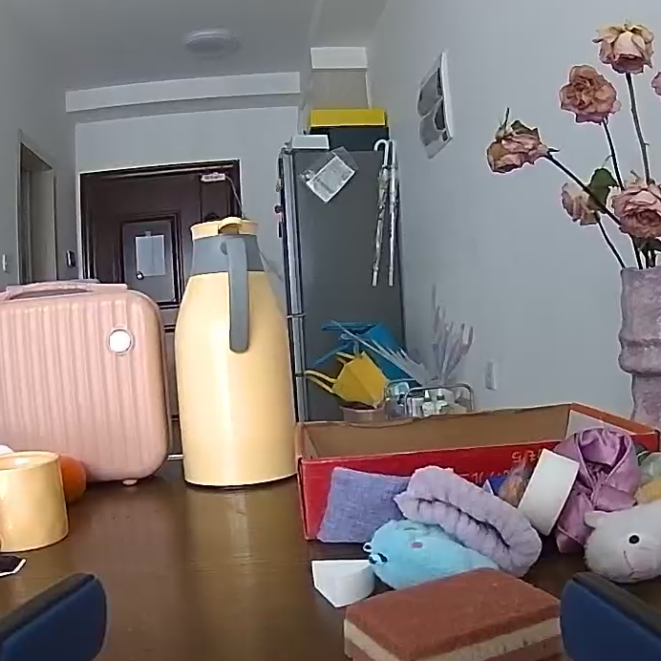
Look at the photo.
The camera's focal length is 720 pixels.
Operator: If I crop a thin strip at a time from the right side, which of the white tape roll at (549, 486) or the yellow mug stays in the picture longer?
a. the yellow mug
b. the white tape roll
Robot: a
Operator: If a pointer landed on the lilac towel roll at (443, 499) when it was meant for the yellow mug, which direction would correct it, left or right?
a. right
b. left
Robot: b
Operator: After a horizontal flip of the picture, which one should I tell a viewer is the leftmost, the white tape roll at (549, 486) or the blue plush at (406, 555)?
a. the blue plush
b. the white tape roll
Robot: b
